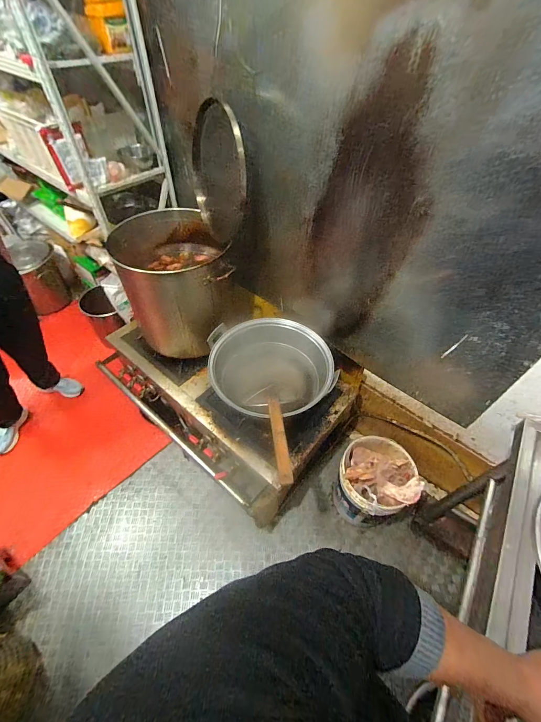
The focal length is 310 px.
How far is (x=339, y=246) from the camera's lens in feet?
3.652

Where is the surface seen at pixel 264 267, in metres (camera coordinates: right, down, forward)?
(-0.029, -0.441, 1.490)

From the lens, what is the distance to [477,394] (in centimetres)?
109.7

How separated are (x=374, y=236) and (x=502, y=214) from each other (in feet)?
1.097

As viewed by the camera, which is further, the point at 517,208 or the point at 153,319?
the point at 153,319

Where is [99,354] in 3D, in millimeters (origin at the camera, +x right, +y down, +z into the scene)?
(-1082, -42, 1994)

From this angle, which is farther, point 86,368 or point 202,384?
point 86,368

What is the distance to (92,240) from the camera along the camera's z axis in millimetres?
1591

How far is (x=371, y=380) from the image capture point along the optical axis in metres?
1.440

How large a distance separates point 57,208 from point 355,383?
1.978 metres

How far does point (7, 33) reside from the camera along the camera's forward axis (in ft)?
3.284

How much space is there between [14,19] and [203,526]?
1.880m

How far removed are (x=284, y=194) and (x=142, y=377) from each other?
1071 mm

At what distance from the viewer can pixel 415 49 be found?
707 mm

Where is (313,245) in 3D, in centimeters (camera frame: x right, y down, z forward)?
(16.6, -44.3, 120.3)

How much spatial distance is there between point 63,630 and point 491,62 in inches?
83.42

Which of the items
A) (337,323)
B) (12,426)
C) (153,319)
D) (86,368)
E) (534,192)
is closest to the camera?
(534,192)

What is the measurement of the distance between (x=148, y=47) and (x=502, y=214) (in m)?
1.341

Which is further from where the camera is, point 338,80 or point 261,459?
point 261,459

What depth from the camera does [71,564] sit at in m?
1.329

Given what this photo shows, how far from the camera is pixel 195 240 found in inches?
60.53

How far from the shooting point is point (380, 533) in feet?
4.401

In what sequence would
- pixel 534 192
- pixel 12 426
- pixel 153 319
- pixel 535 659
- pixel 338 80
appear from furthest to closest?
pixel 12 426, pixel 153 319, pixel 338 80, pixel 534 192, pixel 535 659
